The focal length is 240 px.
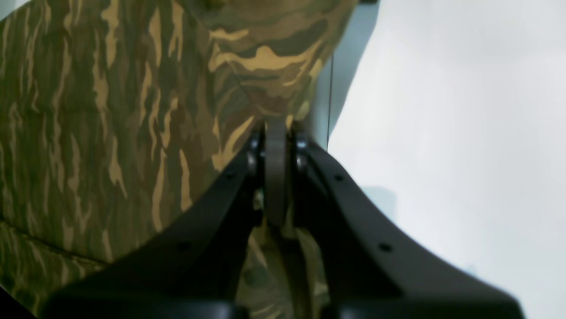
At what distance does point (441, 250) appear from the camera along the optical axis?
168 mm

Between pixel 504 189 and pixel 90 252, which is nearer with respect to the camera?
pixel 504 189

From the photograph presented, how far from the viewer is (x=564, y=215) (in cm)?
14.7

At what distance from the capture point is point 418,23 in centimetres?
16.6

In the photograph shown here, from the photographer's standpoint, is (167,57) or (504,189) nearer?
(504,189)

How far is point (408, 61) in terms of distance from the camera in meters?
0.17

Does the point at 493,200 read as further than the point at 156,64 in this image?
No

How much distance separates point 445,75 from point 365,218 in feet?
0.49

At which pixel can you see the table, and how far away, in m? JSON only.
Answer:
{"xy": [443, 110], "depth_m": 0.164}

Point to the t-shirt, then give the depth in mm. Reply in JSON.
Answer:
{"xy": [110, 124], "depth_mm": 249}

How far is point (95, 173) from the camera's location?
0.26m

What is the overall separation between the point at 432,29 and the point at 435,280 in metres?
0.18

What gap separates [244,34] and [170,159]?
13.0 cm

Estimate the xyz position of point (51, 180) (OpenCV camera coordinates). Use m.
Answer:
(-0.271, 0.024, 0.280)

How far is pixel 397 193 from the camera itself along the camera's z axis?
0.571ft

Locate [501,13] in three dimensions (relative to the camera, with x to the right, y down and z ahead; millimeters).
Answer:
(139, -93, 152)

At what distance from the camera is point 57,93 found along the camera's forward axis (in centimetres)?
27.1

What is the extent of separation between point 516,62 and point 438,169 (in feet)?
0.27

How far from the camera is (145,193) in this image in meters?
0.24
